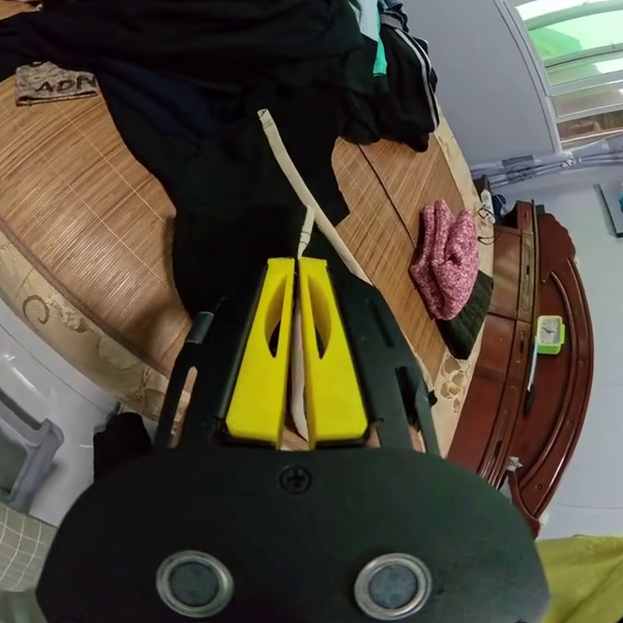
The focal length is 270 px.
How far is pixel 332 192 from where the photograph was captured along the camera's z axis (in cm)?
61.0

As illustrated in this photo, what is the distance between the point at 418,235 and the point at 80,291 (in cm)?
99.3

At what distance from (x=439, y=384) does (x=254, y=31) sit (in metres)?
1.282

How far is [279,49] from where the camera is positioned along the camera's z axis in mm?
281

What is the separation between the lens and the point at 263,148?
411mm

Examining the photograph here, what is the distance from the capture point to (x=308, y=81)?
34.8cm

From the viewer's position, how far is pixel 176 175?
14.24 inches

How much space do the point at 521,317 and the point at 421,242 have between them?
2.875 feet

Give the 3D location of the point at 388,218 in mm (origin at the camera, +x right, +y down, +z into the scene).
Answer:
(246, -284, 805)

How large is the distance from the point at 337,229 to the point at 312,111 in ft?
0.969

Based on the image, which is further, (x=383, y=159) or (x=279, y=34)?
(x=383, y=159)

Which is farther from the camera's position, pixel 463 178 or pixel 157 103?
pixel 463 178

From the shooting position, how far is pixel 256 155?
415 millimetres

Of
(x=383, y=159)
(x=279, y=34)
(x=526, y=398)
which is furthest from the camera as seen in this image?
(x=526, y=398)

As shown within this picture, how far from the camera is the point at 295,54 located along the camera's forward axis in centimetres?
29.6

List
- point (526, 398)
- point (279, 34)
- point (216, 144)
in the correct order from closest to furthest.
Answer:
point (279, 34) < point (216, 144) < point (526, 398)

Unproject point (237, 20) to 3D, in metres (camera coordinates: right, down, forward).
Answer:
(-0.099, -0.396, 0.228)

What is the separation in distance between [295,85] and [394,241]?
0.587 metres

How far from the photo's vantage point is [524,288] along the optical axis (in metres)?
1.352

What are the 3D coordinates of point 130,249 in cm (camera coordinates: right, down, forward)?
(-27.6, -8.6, 35.5)

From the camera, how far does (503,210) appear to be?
5.961 ft

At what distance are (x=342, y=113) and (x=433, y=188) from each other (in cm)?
76.9

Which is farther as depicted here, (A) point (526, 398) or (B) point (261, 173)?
(A) point (526, 398)
